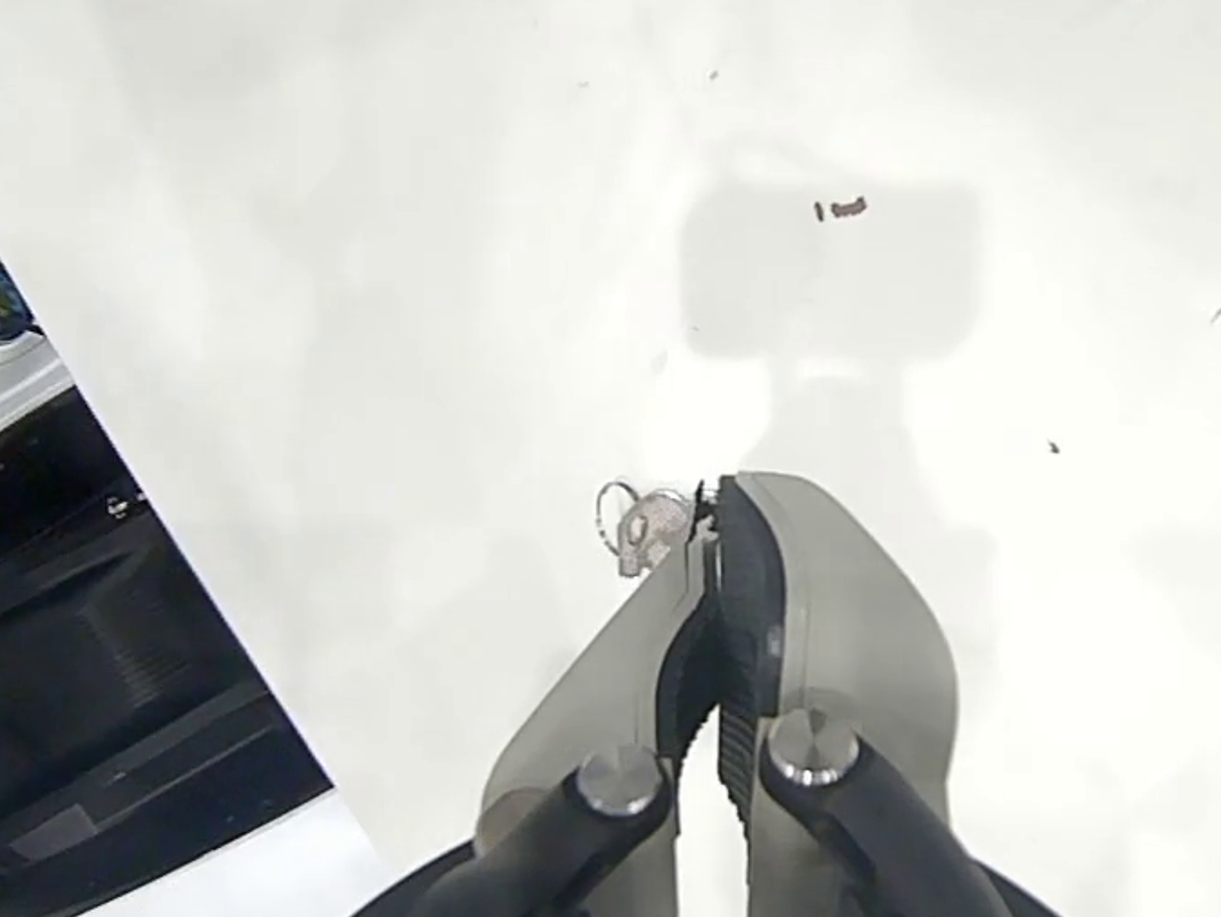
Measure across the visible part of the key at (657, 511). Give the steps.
Physical span ~ 2.7 cm
Endpoints: (603, 541), (687, 495)
Span in pixels = sqrt((687 - 603)**2 + (541 - 495)**2) = 96 px
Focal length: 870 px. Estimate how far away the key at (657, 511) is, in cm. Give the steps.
Distance from the camera = focal length * physical span / span in pixels = 870 * 2.7 / 96 = 24.5 cm
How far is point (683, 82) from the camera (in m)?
0.205
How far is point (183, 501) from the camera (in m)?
0.249
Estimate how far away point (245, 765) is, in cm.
64.9
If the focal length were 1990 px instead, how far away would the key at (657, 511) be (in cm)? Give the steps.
Distance from the camera = focal length * physical span / span in pixels = 1990 * 2.7 / 96 = 56.0 cm
